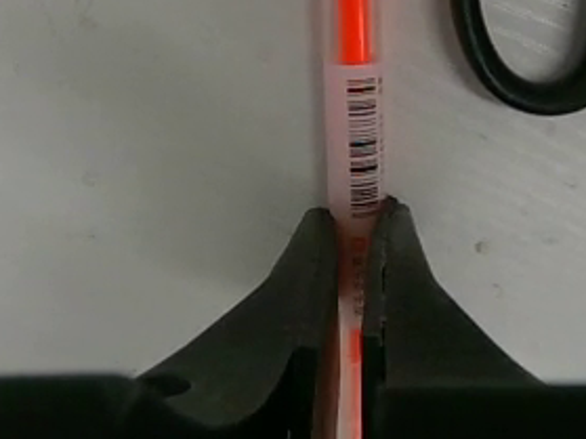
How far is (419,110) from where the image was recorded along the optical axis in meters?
0.140

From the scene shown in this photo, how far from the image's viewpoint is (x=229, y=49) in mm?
141

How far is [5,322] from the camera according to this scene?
0.175 m

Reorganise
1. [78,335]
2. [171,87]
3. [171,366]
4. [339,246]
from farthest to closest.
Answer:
1. [78,335]
2. [171,87]
3. [339,246]
4. [171,366]

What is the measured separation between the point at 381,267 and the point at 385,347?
28 millimetres

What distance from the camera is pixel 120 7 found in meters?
0.142

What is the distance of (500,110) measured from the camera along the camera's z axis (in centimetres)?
13.7

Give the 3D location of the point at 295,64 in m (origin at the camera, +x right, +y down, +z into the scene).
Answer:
(0.000, -0.026, 0.140)

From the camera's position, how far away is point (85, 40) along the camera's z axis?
14.5 centimetres

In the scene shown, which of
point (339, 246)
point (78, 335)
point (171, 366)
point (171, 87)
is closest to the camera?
point (171, 366)

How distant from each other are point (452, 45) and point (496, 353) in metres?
0.066

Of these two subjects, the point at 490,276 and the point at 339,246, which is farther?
the point at 490,276

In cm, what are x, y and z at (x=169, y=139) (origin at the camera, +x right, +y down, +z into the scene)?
(-2.2, -1.4, 15.1)

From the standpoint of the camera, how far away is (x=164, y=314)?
0.167 metres

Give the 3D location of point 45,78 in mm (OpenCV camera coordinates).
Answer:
(-43, -25, 150)

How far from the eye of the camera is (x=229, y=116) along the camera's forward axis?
0.481 feet

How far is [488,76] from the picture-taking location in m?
0.127

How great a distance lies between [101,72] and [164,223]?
0.099ft

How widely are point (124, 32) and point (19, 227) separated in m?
0.045

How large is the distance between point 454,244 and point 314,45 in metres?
0.044

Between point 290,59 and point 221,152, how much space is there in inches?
0.85

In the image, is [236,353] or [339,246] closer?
[236,353]
